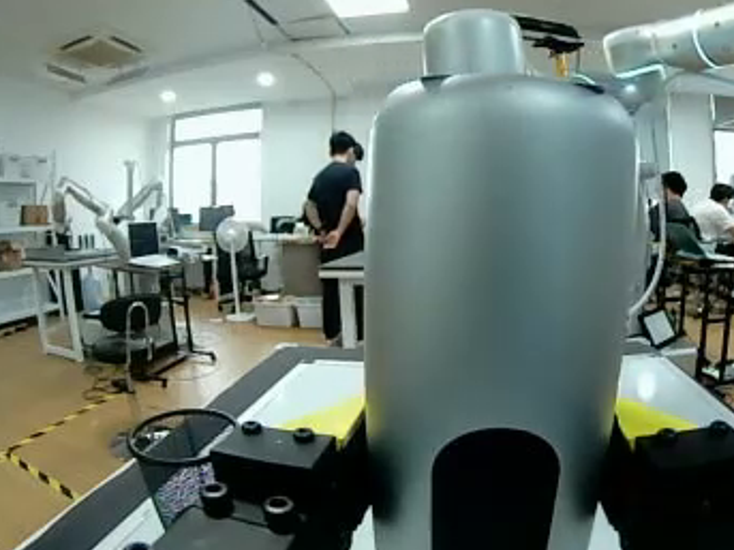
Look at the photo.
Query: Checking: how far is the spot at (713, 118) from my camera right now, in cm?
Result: 398.8 cm.
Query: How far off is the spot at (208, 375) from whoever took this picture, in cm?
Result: 284.6 cm.
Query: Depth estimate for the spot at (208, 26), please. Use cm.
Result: 339.1 cm.
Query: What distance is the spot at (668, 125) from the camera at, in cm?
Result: 419.6 cm.
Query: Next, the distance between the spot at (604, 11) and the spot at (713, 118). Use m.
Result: 2.521 m.
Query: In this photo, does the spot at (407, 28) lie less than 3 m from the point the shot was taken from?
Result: No.
